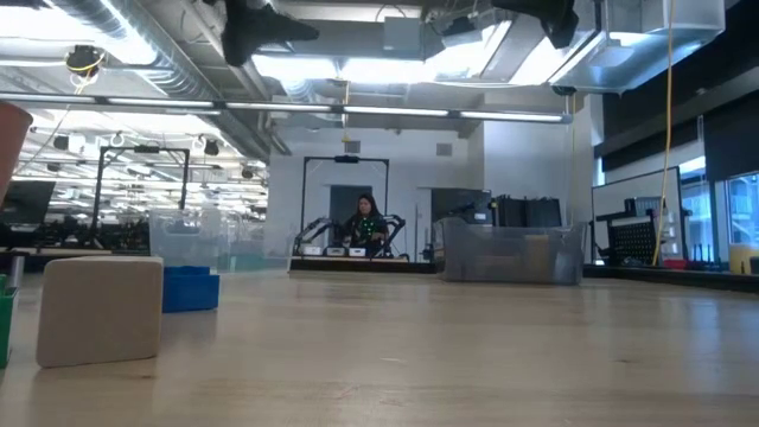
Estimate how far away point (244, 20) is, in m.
0.388
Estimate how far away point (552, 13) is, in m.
0.411
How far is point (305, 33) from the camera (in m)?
0.380
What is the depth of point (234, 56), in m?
0.401
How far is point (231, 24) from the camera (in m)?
0.382
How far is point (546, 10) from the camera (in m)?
0.409
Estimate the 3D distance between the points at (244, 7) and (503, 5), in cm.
26.8
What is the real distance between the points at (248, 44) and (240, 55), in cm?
2.0
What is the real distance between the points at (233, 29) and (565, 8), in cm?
36.1
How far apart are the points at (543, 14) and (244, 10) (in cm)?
31.2
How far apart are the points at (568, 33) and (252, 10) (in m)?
0.344
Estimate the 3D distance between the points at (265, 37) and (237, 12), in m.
0.041
